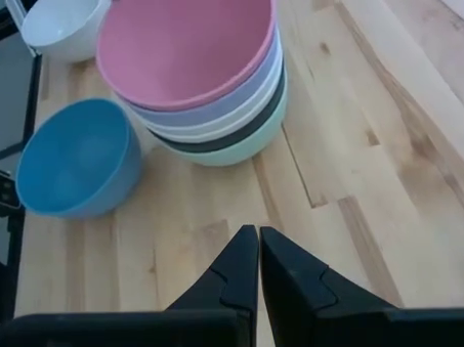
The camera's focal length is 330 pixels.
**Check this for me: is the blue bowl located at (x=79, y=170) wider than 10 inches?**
No

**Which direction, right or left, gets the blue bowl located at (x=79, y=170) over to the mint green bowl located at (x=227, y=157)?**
right

